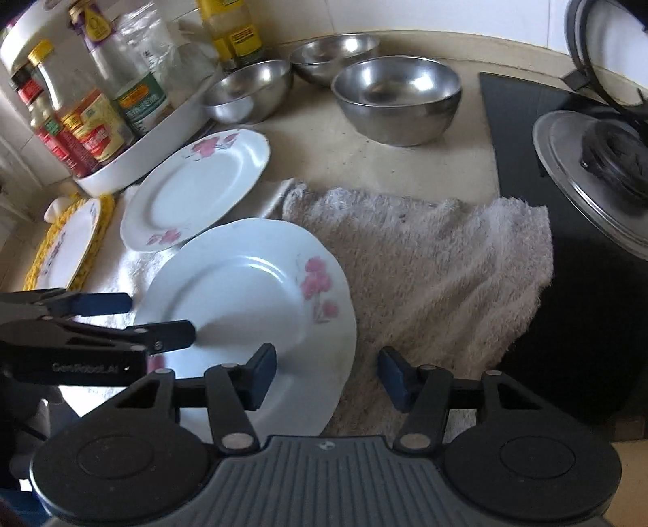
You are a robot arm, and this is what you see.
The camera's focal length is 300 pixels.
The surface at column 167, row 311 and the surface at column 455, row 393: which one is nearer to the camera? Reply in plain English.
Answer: Of the surface at column 167, row 311 and the surface at column 455, row 393, the one in front from the camera's view is the surface at column 455, row 393.
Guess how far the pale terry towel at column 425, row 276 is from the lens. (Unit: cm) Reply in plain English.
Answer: The range from the camera to the pale terry towel at column 425, row 276 is 18.0 centimetres.
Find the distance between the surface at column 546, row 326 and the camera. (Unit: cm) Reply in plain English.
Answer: The camera is separated from the surface at column 546, row 326 by 14.3 centimetres.
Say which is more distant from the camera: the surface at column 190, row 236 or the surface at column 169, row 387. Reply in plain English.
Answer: Comparing how far the surface at column 190, row 236 and the surface at column 169, row 387 are from the camera, the farther is the surface at column 190, row 236.
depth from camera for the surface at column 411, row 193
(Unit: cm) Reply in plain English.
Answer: The surface at column 411, row 193 appears at a camera distance of 22.1 centimetres.
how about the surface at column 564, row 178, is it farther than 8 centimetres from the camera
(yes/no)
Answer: Yes.
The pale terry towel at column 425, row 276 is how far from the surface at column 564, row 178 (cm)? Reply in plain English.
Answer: Taking depth into account, the surface at column 564, row 178 and the pale terry towel at column 425, row 276 are 16.5 centimetres apart.
